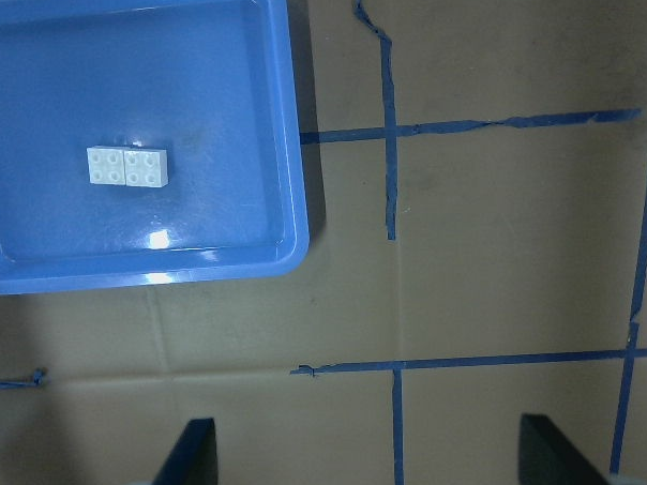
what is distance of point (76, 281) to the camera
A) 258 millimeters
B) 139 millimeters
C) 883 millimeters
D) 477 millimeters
D
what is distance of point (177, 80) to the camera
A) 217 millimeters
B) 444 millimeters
B
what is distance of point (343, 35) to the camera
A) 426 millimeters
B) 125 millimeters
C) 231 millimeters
A
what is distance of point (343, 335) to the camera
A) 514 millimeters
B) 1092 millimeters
A
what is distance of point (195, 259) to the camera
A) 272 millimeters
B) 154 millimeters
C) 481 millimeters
C
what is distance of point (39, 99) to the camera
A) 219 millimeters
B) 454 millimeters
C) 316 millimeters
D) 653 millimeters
B
